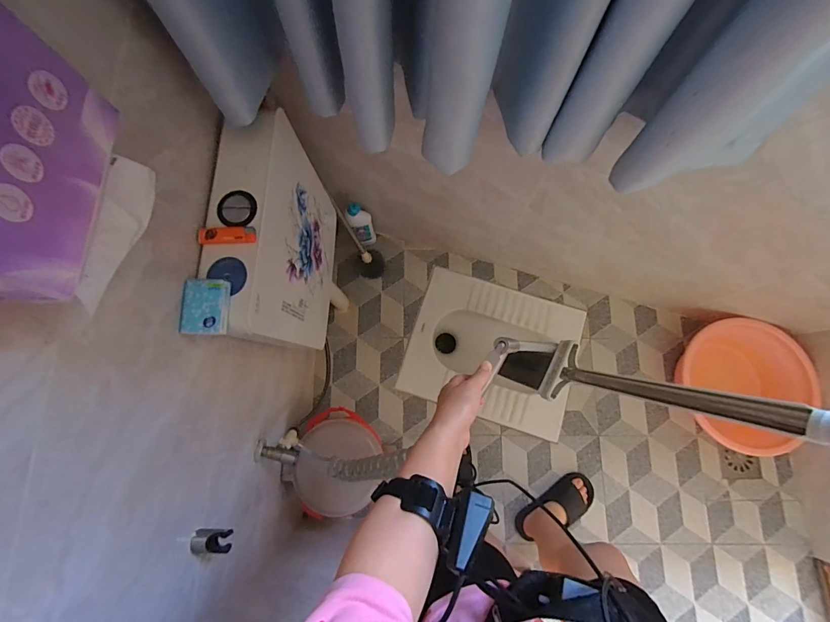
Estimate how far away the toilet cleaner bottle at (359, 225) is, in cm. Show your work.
Edges: (351, 202), (372, 245)
True size ≈ 14.1 cm
Size in the image = sqrt((372 - 351)^2 + (245 - 202)^2) = 48 px
Focal length ≈ 380 px
Depth = focal length * true size / size in the image = 380 * 14.1 / 48 = 111.6 cm
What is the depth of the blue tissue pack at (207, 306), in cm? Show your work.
Edges: (204, 279), (204, 335)
True size ≈ 7.7 cm
Size in the image = 335 - 279 = 56 px
Depth = focal length * true size / size in the image = 380 * 7.7 / 56 = 52.2 cm
